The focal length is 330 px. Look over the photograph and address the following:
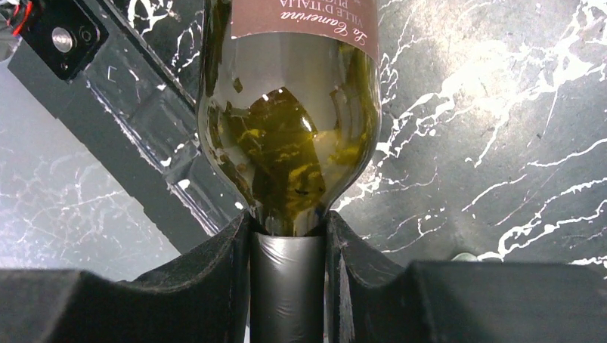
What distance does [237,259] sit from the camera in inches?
4.03

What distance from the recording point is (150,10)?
0.892 feet

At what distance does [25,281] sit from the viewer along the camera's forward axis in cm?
3.2

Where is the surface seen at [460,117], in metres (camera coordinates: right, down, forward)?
(0.118, -0.041, 0.245)

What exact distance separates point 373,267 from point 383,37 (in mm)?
204

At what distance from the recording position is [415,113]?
25.2 centimetres

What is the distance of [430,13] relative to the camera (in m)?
0.23

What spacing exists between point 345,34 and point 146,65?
24.2 cm

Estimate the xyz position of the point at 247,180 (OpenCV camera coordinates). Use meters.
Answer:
(-0.019, 0.003, 0.114)

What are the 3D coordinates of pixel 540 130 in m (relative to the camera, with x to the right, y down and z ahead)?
(0.173, -0.030, 0.236)

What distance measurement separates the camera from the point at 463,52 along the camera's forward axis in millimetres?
231

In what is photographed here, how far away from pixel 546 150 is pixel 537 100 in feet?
0.13

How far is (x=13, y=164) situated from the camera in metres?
0.37

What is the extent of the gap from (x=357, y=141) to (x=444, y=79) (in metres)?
0.16

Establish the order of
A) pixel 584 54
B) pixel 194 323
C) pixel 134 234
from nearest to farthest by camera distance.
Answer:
pixel 194 323, pixel 584 54, pixel 134 234

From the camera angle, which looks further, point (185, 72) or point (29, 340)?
point (185, 72)

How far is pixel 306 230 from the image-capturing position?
0.394 ft

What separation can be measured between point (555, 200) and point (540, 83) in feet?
0.30

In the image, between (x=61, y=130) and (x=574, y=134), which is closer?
(x=574, y=134)

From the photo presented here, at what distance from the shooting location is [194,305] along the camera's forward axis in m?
0.06

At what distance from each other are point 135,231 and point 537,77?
39.4 cm

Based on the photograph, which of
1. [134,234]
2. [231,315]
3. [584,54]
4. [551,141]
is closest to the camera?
[231,315]

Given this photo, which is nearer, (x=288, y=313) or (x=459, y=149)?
(x=288, y=313)
